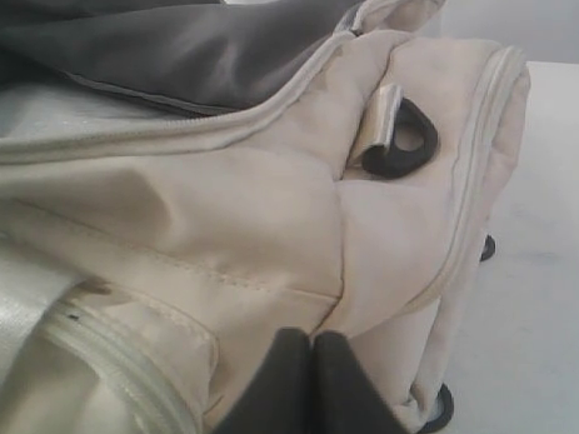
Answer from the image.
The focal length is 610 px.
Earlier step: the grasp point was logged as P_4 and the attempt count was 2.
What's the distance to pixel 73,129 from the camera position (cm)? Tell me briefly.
The z-distance from the camera to pixel 73,129 is 39.5 centimetres.
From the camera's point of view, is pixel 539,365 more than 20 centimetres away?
Yes.
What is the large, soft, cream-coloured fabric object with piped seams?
A cloth bag
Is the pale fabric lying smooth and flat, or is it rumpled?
Rumpled
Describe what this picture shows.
A close-up of a slumped cream-coloured fabric bag with black rings and a dark grey section, lying on a pale surface with a dark, blurry gripper tip at the bottom edge.
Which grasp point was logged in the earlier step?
The grasp point logged was P_4.
